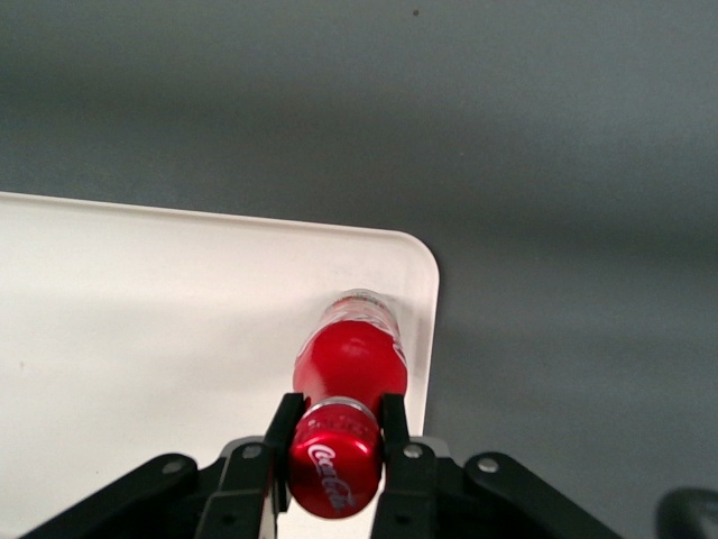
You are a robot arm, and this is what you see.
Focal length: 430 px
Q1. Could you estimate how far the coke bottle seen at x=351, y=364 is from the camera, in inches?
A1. 6.2 inches.

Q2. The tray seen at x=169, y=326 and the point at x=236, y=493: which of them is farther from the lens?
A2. The tray seen at x=169, y=326.

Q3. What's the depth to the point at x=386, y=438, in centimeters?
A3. 11.7 centimeters.

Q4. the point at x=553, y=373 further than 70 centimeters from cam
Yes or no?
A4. No.

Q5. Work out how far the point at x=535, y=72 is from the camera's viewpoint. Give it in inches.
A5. 12.6 inches.

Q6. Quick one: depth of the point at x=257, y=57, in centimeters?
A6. 31.9 centimeters.

